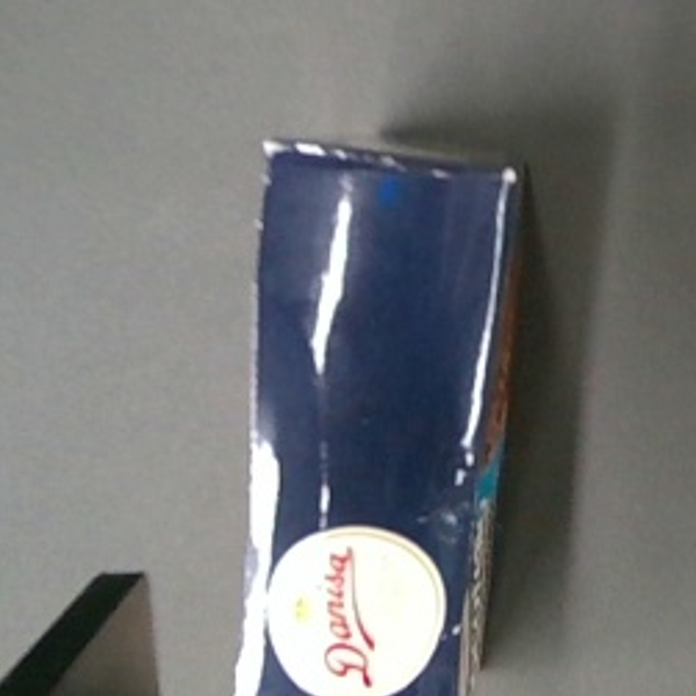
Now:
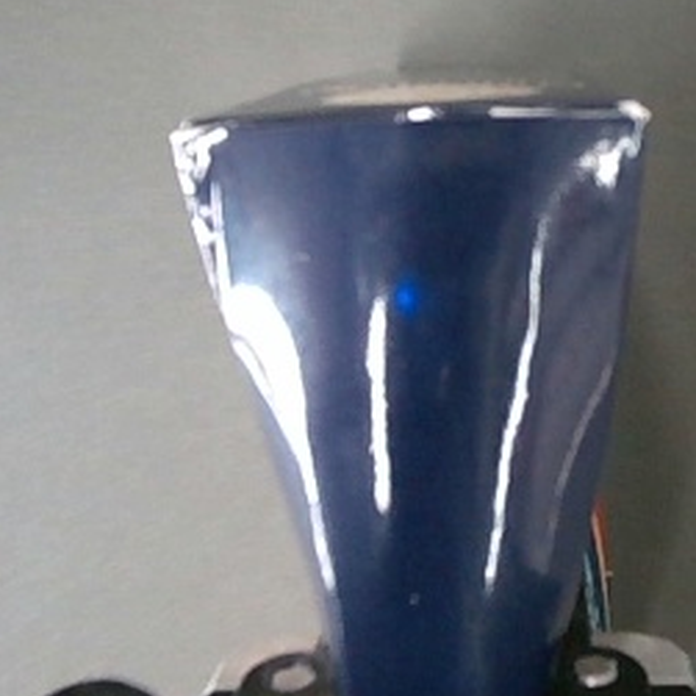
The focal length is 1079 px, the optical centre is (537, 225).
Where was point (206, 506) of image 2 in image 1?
[57, 458]
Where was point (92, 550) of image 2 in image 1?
out of view
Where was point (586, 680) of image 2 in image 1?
on the gripper
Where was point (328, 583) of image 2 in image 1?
moved
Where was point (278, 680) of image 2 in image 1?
on the gripper
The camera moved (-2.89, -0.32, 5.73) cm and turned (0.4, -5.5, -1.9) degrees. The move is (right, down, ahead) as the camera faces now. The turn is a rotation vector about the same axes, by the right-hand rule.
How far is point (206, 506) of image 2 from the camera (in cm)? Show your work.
In image 1: (57, 458)
Lens distortion: small
With the camera's turn undone = (57, 458) rotated by (-0.4, 5.5, 1.9) degrees = (169, 443)
Parallax in y = 443 - 506 = -63 px
Pixels from centre = 443 - 225 = 218 px
Depth = (focal length * move down - pixels from centre * move ahead) / parallax = (1079 * (-0.32) - 218 * 5.73) / (-63) = (-345.28 - 1249.14) / (-63) = -1594.42 / (-63) = 25.3 cm
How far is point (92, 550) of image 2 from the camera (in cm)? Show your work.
In image 1: out of view, so can't triangulate
Estimated depth ~ 25.8 cm
